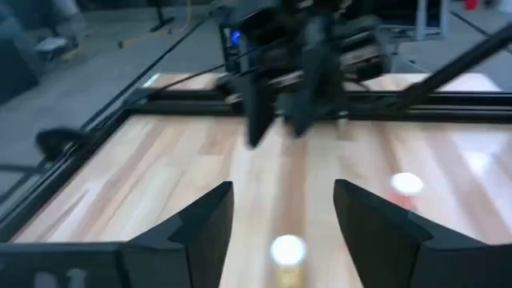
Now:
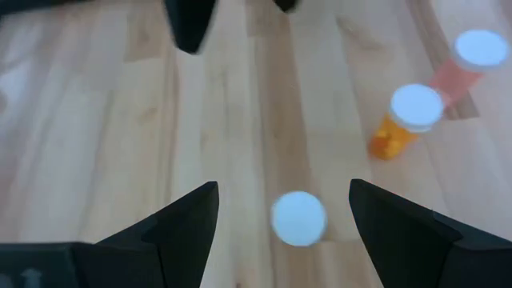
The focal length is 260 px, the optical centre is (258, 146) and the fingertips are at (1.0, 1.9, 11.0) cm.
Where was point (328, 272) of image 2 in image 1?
out of view
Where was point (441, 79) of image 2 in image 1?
[393, 199]
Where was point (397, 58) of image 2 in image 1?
[374, 185]
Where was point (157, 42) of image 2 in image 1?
[222, 147]
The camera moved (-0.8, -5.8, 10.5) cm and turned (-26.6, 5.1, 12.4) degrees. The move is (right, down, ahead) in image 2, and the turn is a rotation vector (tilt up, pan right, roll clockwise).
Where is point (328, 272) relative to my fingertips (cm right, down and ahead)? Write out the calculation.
Match in image 1: out of view, so can't triangulate
Estimated depth ~ 16.8 cm
Right of the camera = (x - centre x) * depth / focal length = (328 - 258) * 16.8 / 260 = 4.5 cm
Down from the camera = (y - centre y) * depth / focal length = (272 - 146) * 16.8 / 260 = 8.1 cm
Offset = (right, down, depth) - fingertips = (4.5, 8.1, 16.8) - (1.0, 1.9, 11.0) = (3.5, 6.2, 5.8) cm
Is that point where the fingertips would close? no
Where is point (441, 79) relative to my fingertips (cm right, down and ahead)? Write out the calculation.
Match in image 1: (393, 199)
Lens distortion: small
Corrected for the turn = (393, 199) rotated by (26.6, -5.1, -12.4) degrees = (364, 49)
Parallax in x = 364 - 441 = -77 px
Pixels from centre = 364 - 258 = 106 px
Depth = (focal length * move right - pixels from centre * move ahead) / parallax = (260 * (-0.8) - 106 * 10.5) / (-77) = (-208 - 1113) / (-77) = -1321 / (-77) = 17.2 cm
Right of the camera ~ 12.3 cm
Down from the camera ~ -4.5 cm
Offset = (right, down, depth) - fingertips = (12.3, -4.5, 17.2) - (1.0, 1.9, 11.0) = (11.3, -6.4, 6.2) cm
Is that point where the fingertips would close? no
